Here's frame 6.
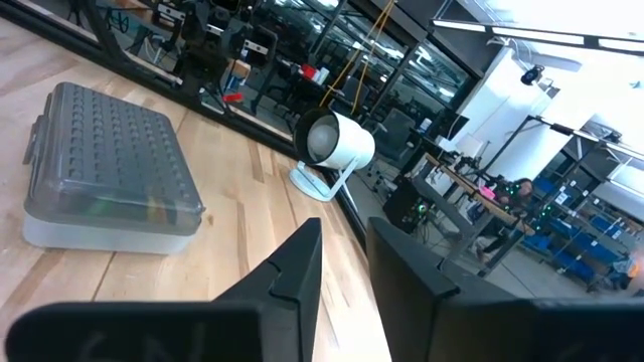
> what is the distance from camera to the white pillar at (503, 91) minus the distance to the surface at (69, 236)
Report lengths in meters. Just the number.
4.30
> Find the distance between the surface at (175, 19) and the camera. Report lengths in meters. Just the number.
0.50
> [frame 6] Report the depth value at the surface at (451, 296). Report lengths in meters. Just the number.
0.06
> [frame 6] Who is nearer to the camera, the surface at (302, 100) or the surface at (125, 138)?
surface at (125, 138)
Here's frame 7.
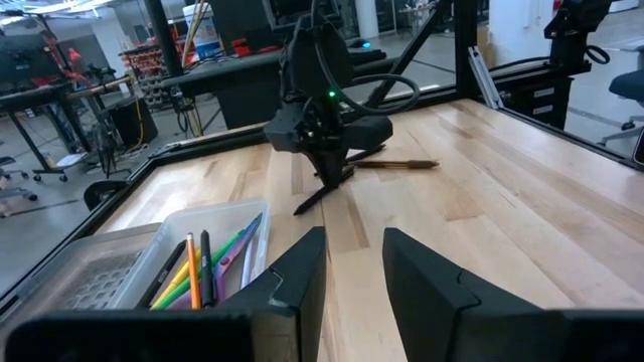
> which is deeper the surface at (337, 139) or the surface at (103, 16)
surface at (103, 16)
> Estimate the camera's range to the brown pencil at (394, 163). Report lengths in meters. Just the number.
0.51
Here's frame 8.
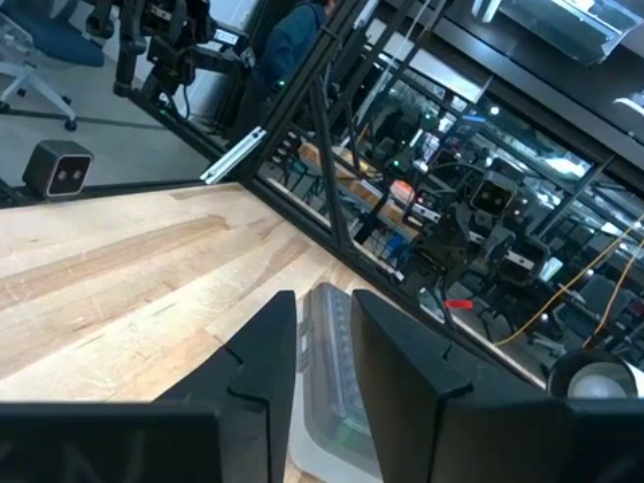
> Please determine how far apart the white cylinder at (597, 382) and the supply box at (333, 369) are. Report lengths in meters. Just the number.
0.42
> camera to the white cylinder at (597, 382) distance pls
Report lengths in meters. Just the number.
0.58
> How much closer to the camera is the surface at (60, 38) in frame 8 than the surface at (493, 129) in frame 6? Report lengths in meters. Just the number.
2.28
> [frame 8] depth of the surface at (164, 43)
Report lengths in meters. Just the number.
0.80
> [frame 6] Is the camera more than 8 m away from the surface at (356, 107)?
no
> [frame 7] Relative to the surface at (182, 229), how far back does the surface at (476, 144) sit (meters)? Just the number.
0.09
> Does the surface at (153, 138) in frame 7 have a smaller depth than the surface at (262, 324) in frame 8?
no
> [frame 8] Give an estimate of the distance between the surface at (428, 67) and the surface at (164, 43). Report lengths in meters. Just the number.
3.79
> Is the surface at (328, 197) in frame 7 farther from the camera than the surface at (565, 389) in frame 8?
no
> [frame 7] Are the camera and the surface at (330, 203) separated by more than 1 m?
no
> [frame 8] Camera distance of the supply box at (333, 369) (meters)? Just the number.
0.35
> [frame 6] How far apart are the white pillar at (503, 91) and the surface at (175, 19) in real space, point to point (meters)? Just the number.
5.03
